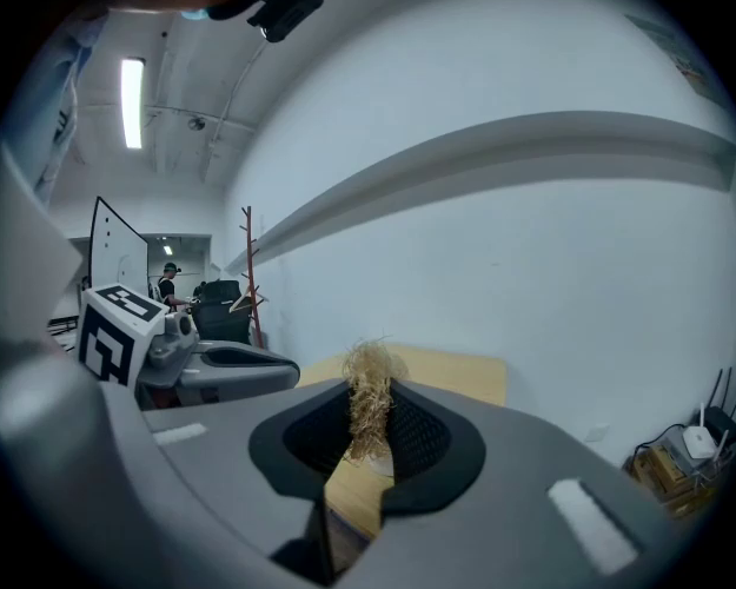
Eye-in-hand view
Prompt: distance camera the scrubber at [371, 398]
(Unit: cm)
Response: Roughly 9.6 cm from the viewpoint.

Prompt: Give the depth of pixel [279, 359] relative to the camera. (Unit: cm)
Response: 15.6 cm or so.

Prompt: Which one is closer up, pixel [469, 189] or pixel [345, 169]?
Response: The nearer one is pixel [469, 189].

